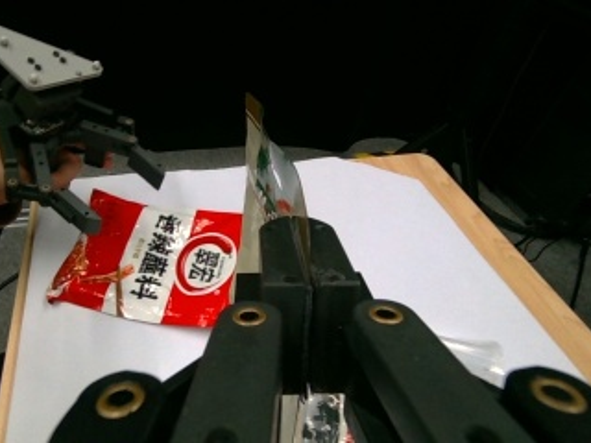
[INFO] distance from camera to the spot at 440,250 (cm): 50.3
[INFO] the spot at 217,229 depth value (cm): 45.6
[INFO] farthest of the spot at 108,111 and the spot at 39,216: spot at 39,216
